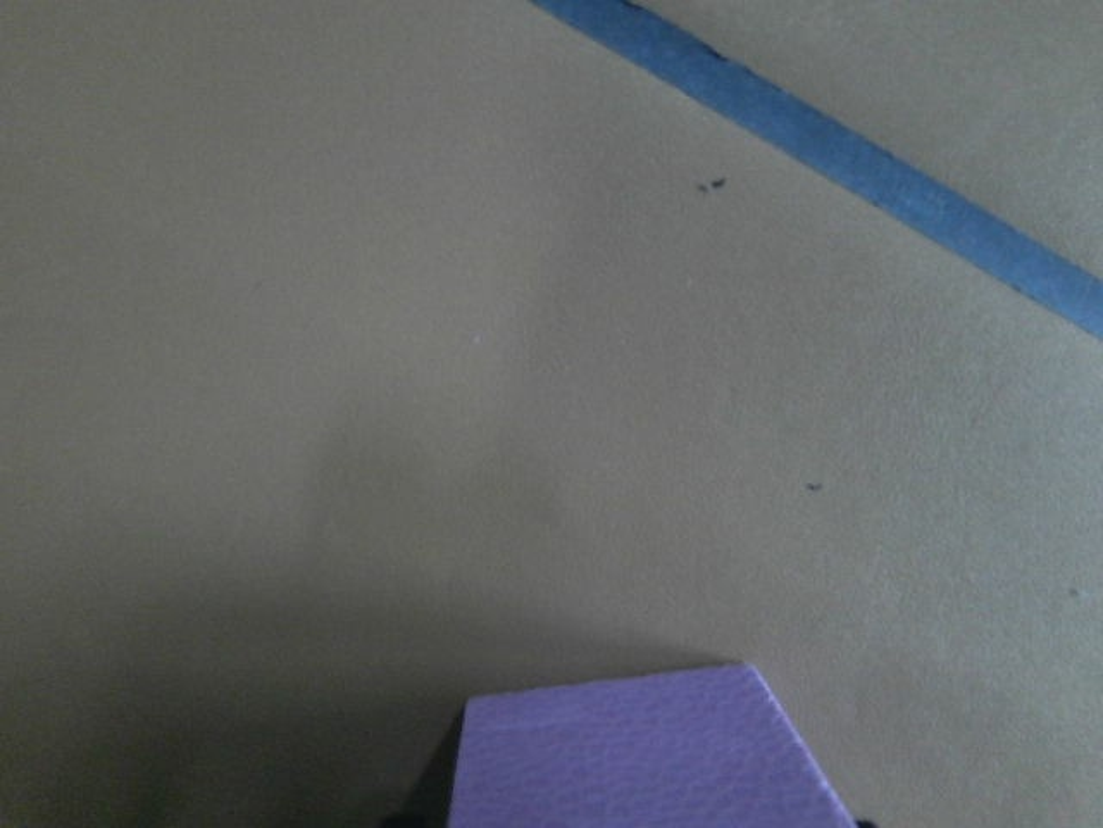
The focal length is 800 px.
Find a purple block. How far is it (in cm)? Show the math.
Position in the image: (691, 749)
Edge pixels: (461, 746), (803, 746)
Apparent size = 803 - 461 = 342 px
Real size ≈ 5.9 cm
Depth = focal length × real size / apparent size = 800 × 5.9 / 342 = 13.8 cm
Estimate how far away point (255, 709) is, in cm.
16.8
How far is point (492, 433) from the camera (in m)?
0.162
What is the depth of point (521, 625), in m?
0.167
